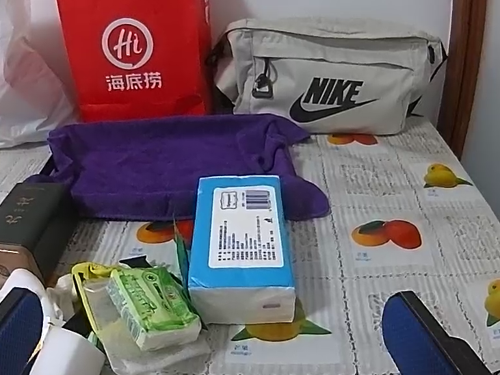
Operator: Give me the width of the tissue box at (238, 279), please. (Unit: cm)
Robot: 8.8 cm
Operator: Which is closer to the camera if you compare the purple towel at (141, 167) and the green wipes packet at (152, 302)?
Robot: The green wipes packet
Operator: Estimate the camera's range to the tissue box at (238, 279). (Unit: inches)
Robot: 12.7 in
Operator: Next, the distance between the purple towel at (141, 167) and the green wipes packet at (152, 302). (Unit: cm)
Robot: 30.4 cm
